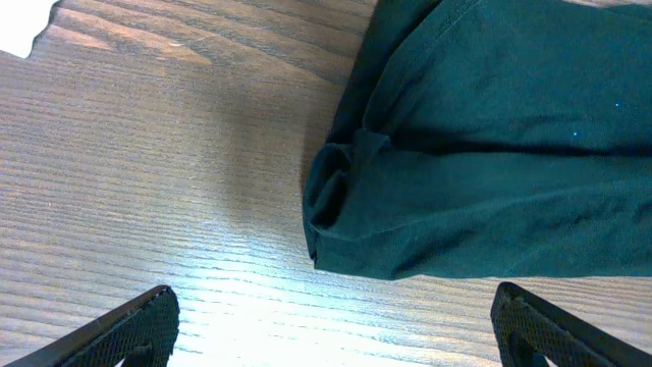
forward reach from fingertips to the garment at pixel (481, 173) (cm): 13.2
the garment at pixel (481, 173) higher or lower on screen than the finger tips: higher
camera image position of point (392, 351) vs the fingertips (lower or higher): lower
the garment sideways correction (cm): 10.3 to the right
